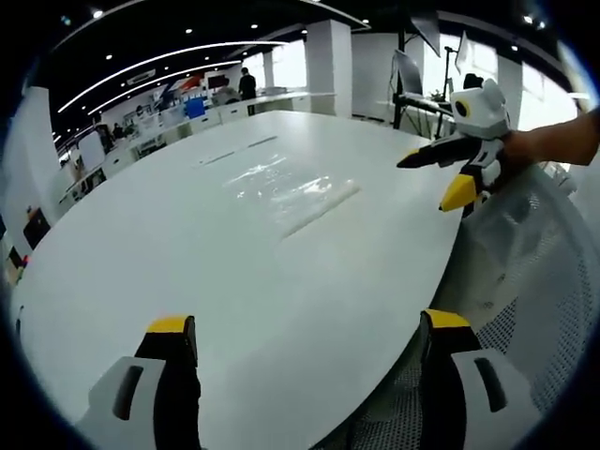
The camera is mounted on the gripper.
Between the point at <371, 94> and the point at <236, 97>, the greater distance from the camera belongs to the point at <371, 94>.
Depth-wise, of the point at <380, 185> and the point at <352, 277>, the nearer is the point at <352, 277>.
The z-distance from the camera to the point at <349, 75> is 2.873 metres.
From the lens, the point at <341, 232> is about 0.259 metres away.
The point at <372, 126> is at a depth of 0.744 metres.
